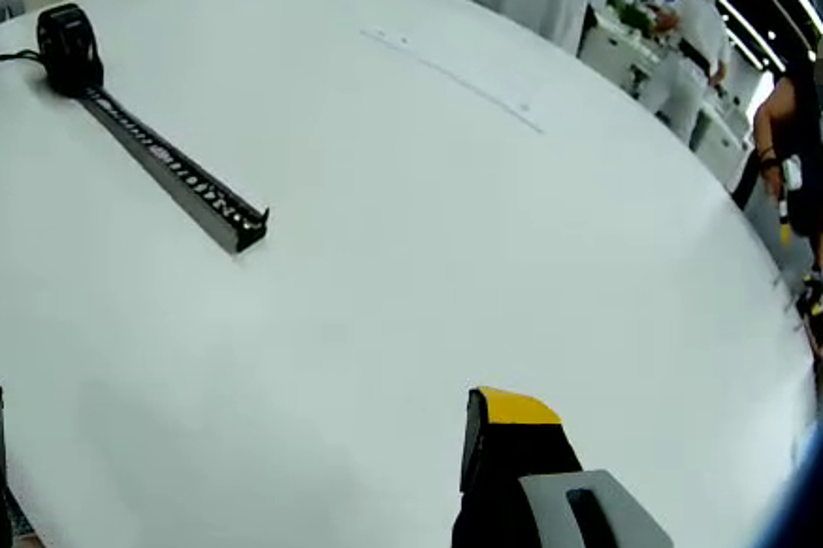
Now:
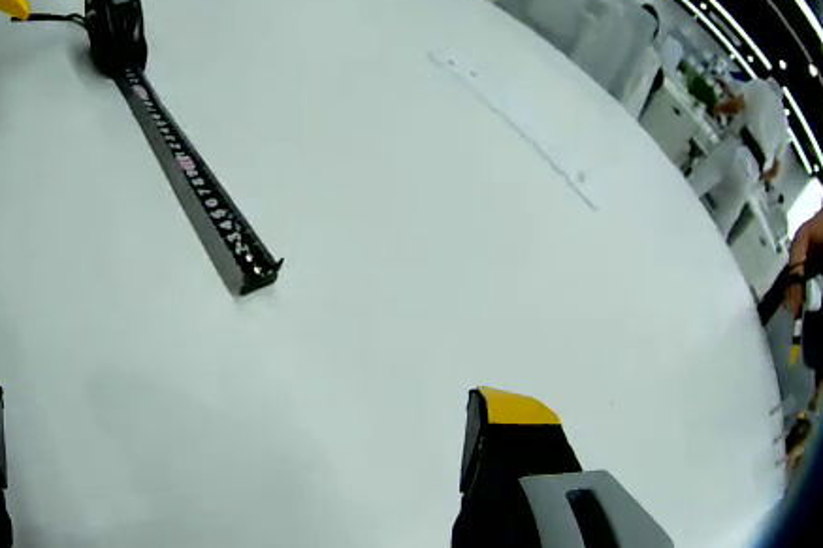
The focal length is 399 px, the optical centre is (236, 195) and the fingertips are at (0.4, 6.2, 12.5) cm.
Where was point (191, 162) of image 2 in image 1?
[164, 152]
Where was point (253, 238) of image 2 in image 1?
[236, 200]
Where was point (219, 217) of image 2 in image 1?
[202, 190]
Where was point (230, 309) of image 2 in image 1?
[227, 266]
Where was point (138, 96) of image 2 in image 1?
[102, 108]
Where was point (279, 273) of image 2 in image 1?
[268, 225]
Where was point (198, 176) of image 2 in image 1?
[174, 161]
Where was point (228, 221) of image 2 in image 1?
[211, 192]
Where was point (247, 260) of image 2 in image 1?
[236, 220]
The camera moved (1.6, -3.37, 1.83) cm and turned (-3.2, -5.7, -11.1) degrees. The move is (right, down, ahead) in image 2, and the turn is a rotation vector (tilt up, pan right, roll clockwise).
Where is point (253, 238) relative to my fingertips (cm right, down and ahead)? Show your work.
In image 1: (236, 200)
Lens distortion: small
Without the rotation = (236, 200) rotated by (3.2, 5.7, 11.1) degrees = (277, 182)
Shift in y = 182 - 238 = -56 px
Pixels from centre = 182 - 195 = -13 px
Depth = (focal length * move down - pixels from centre * move ahead) / shift = (399 * (-3.37) - (-13) * 1.83) / (-56) = (-1344.63 - (-23.79)) / (-56) = -1320.84 / (-56) = 23.6 cm
Right of the camera = (x - centre x) * depth / focal length = (253 - 236) * 23.6 / 399 = 1.0 cm
Down from the camera = (y - centre y) * depth / focal length = (238 - 195) * 23.6 / 399 = 2.5 cm
From the fingertips = (right, down, depth) - fingertips = (1.0, 2.5, 23.6) - (0.4, 6.2, 12.5) = (0.6, -3.7, 11.1) cm
Is that point where the fingertips would close? no
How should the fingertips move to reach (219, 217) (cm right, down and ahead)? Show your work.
In image 1: (202, 190)
Lens distortion: small
Without the rotation = (202, 190) rotated by (3.2, 5.7, 11.1) degrees = (245, 165)
Shift in y = 165 - 217 = -52 px
Pixels from centre = 165 - 195 = -30 px
Depth = (focal length * move down - pixels from centre * move ahead) / shift = (399 * (-3.37) - (-30) * 1.83) / (-52) = (-1344.63 - (-54.9)) / (-52) = -1289.73 / (-52) = 24.8 cm
Right of the camera = (x - centre x) * depth / focal length = (219 - 236) * 24.8 / 399 = -1.1 cm
Down from the camera = (y - centre y) * depth / focal length = (217 - 195) * 24.8 / 399 = 1.4 cm
From the fingertips = (right, down, depth) - fingertips = (-1.1, 1.4, 24.8) - (0.4, 6.2, 12.5) = (-1.5, -4.8, 12.3) cm
Is that point where the fingertips would close? no
